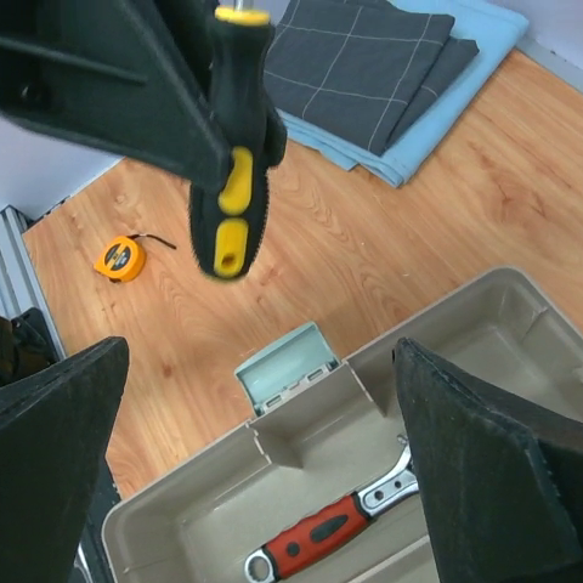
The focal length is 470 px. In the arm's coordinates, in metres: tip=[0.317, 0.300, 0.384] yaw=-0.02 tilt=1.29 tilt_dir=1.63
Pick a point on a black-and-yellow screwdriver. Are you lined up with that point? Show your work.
Black-and-yellow screwdriver: at (227, 219)
Where the gripper would land if it went straight down: (369, 449)
Error right in the picture ≈ -0.002 m
Error up in the picture ≈ 0.033 m
Picture right, in the arm's axes = (cos(yaw), sin(yaw)) = (cos(-0.02), sin(-0.02)) = (1.000, -0.020)
Picture up, in the arm's axes = (-sin(yaw), cos(yaw)) = (0.020, 1.000)
Move = error right × picture right + error up × picture up = -0.002 × (1.000, -0.020) + 0.033 × (0.020, 1.000) = (-0.001, 0.033) m
Target = tip + move = (0.317, 0.300) + (-0.001, 0.033) = (0.316, 0.333) m
Length of the move = √((-0.001)² + 0.033²) = 0.033 m
Lined up (within 0.02 m)? 0.033 ≥ 0.02, so no
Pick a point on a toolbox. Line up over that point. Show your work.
Toolbox: at (322, 437)
Where the gripper would land if it went straight down: (369, 449)
Error right in the picture ≈ -0.047 m
Error up in the picture ≈ 0.013 m
Picture right, in the arm's axes = (cos(yaw), sin(yaw)) = (cos(-0.02), sin(-0.02)) = (1.000, -0.020)
Picture up, in the arm's axes = (-sin(yaw), cos(yaw)) = (0.020, 1.000)
Move = error right × picture right + error up × picture up = -0.047 × (1.000, -0.020) + 0.013 × (0.020, 1.000) = (-0.047, 0.014) m
Target = tip + move = (0.317, 0.300) + (-0.047, 0.014) = (0.270, 0.314) m
Length of the move = √((-0.047)² + 0.014²) = 0.049 m
Already lined up (within 0.02 m)? 0.049 ≥ 0.02, so no
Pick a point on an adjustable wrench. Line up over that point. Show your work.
Adjustable wrench: at (324, 531)
Where the gripper would land if it went straight down: (369, 449)
Error right in the picture ≈ -0.046 m
Error up in the picture ≈ -0.073 m
Picture right, in the arm's axes = (cos(yaw), sin(yaw)) = (cos(-0.02), sin(-0.02)) = (1.000, -0.020)
Picture up, in the arm's axes = (-sin(yaw), cos(yaw)) = (0.020, 1.000)
Move = error right × picture right + error up × picture up = -0.046 × (1.000, -0.020) + (-0.073) × (0.020, 1.000) = (-0.047, -0.072) m
Target = tip + move = (0.317, 0.300) + (-0.047, -0.072) = (0.270, 0.228) m
Length of the move = √((-0.047)² + (-0.072)²) = 0.086 m
Already lined up (within 0.02 m)? 0.086 ≥ 0.02, so no
